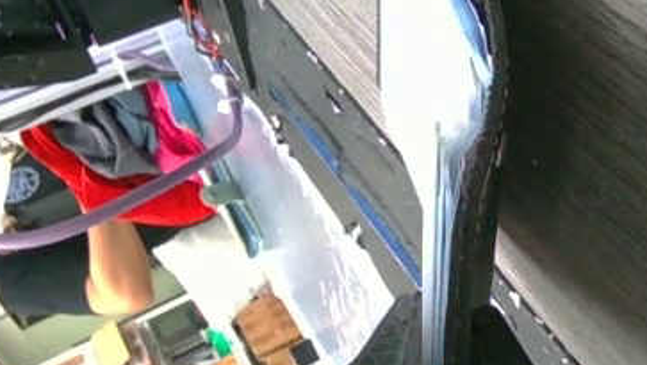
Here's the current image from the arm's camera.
Query: Tell me the distance between the camera and the point at column 311, row 36.
Result: about 308mm
Query: Which is nearer to us in this shot, the point at column 544, row 154 or the point at column 72, row 136?
Result: the point at column 544, row 154
Query: If I'm looking through this camera, how far away is the point at column 86, row 337?
Result: about 4058mm
Query: From where the camera stands, is the point at column 624, row 210 or the point at column 24, row 38 closer?
Result: the point at column 624, row 210
Query: how far is it the point at column 86, row 337 to the point at column 311, row 36
Result: about 4009mm
Query: Give the depth of the point at column 332, row 198 relative to the camera.
Result: about 380mm
Query: Distance from the point at column 72, row 136 to the point at column 332, row 198?
Result: about 657mm
